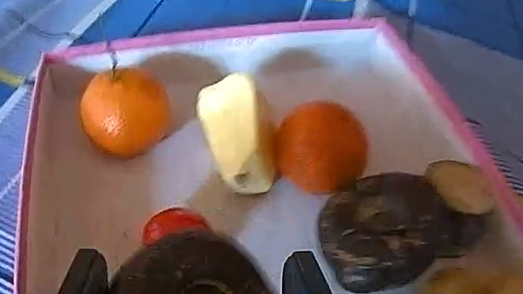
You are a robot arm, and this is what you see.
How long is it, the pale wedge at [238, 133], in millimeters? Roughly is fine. 52 mm
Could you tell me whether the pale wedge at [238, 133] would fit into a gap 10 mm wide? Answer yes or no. no
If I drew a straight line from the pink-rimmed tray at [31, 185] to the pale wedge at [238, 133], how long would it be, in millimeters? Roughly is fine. 85 mm
